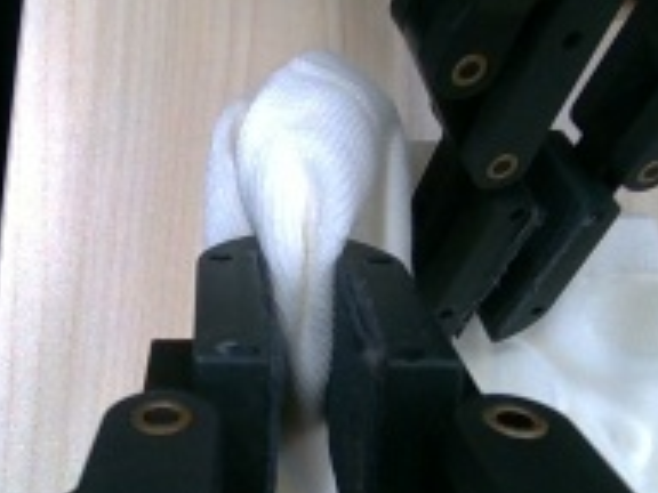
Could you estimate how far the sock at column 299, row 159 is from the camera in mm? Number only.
95

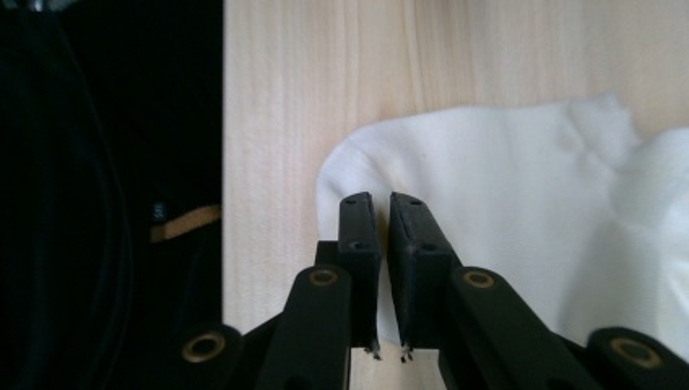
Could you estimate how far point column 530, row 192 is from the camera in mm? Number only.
136

